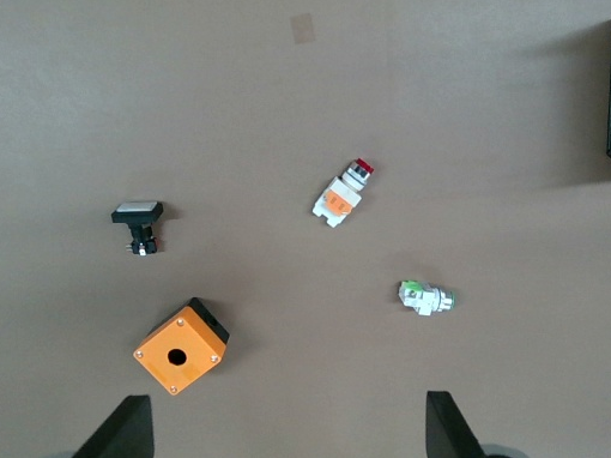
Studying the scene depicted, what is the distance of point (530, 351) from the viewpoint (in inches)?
23.68

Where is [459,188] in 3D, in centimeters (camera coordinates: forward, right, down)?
(55.0, 18.5, -4.8)

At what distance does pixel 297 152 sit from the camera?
0.543 metres

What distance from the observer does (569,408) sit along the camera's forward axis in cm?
62.2

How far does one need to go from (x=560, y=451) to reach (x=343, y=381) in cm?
32.9

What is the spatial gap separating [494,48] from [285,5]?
237 mm

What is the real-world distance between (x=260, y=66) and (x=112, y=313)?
355mm

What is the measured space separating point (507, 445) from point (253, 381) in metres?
0.366

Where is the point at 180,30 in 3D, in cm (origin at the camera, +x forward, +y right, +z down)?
(51.2, -13.7, -21.8)

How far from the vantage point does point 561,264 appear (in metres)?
0.572

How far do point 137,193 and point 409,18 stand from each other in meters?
0.370

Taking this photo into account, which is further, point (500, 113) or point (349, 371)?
point (349, 371)

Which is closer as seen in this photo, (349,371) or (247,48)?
(247,48)

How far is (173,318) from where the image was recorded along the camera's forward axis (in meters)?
0.544

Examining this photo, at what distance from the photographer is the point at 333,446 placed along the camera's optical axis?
0.639 metres

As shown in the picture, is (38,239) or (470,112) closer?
(470,112)

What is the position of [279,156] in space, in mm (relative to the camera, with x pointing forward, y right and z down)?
(544, -30, -85)

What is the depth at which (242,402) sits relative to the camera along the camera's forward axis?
2.044 ft

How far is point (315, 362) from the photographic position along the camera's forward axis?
0.608 m

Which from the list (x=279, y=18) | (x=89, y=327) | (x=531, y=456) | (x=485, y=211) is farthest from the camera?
(x=531, y=456)

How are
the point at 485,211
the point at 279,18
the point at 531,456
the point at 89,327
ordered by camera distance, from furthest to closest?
the point at 531,456, the point at 89,327, the point at 485,211, the point at 279,18

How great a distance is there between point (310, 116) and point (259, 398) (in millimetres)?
372

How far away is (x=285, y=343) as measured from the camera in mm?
601
